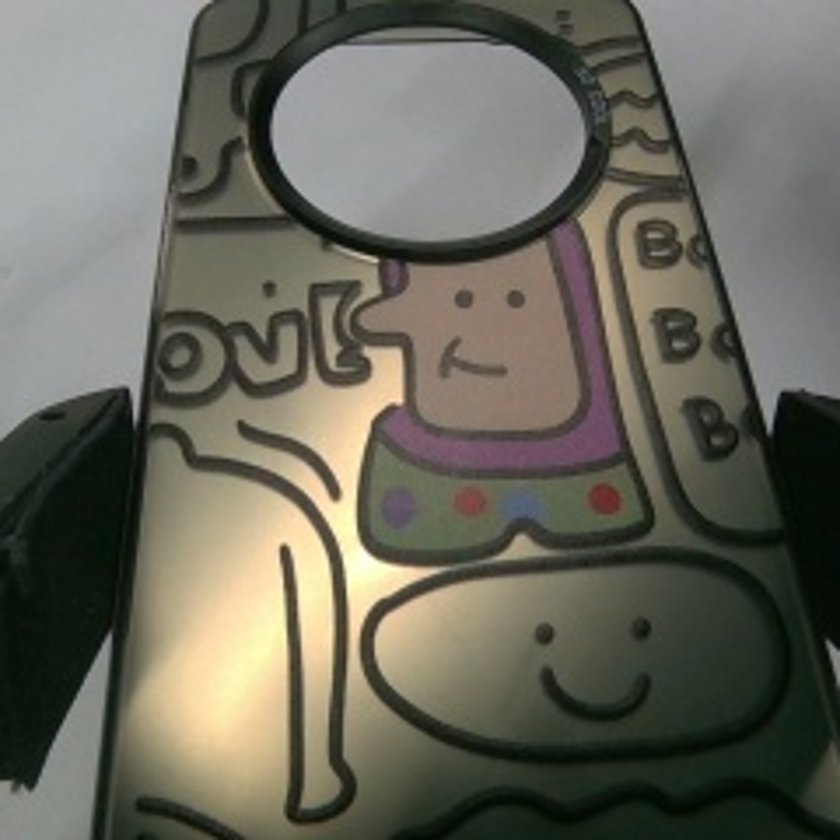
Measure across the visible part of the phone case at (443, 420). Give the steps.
True size ≈ 6.9 cm
Opposite edges: (145, 420), (761, 420)
Size in the image = 761 − 145 = 616 px
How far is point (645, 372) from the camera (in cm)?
8.7
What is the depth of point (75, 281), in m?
0.190
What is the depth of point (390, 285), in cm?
9.2
